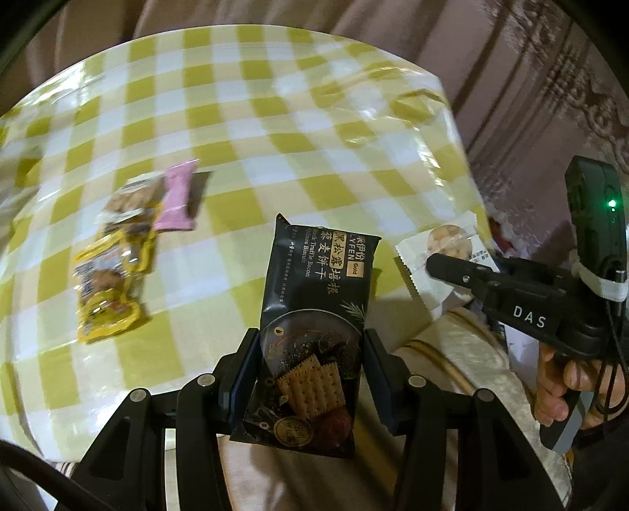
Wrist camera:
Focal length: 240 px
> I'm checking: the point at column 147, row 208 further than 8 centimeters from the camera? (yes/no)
yes
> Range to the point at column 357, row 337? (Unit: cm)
Its depth is about 10.5 centimeters.
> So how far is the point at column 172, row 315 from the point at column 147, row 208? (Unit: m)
That's roughly 0.116 meters.
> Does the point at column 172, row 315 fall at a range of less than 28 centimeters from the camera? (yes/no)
yes
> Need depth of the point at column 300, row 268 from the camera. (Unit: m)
Approximately 0.113 meters.
